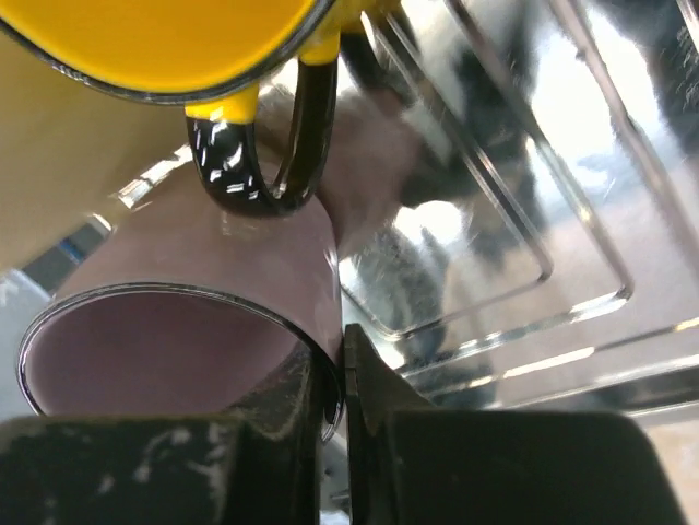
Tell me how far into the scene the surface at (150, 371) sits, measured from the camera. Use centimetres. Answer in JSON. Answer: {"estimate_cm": 14.9}
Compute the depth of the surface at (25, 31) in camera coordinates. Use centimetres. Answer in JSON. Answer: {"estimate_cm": 7.3}
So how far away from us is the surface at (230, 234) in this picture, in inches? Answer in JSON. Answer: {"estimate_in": 4.6}
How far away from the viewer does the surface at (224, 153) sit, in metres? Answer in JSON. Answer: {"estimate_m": 0.090}
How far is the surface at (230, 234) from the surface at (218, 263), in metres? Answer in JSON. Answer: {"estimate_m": 0.015}
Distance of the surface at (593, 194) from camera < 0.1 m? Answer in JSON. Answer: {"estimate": false}
